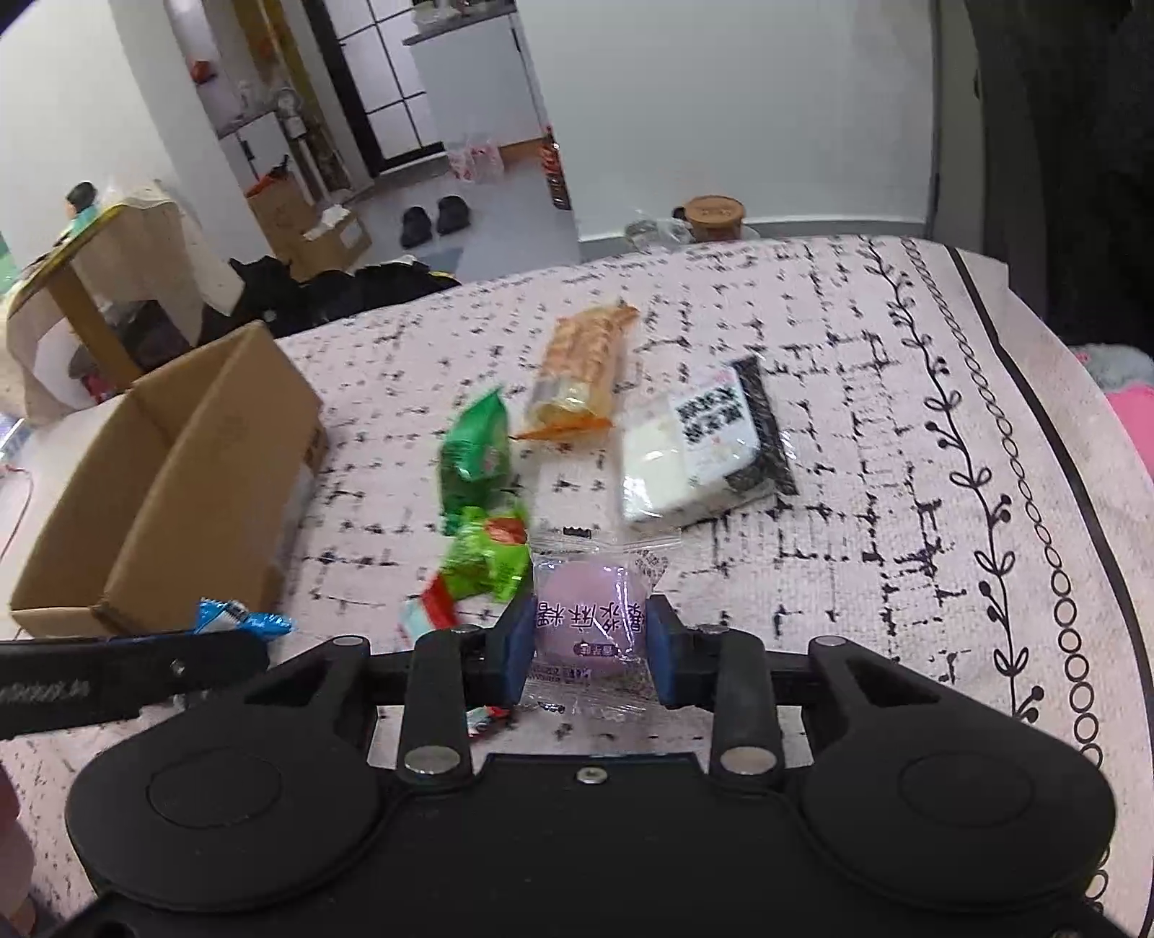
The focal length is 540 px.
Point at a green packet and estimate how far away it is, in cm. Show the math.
Pixel: (474, 451)
Endpoints: (439, 464), (510, 460)
Apparent size = √((510 - 439)² + (464 - 460)²) = 71 px
Actual size ≈ 3.1 cm
Distance = focal length × actual size / apparent size = 540 × 3.1 / 71 = 23.6 cm
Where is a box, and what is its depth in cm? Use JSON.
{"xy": [170, 512], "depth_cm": 18.0}
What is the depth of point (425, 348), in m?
0.356
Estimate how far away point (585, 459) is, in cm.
25.2
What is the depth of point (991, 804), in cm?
3.8
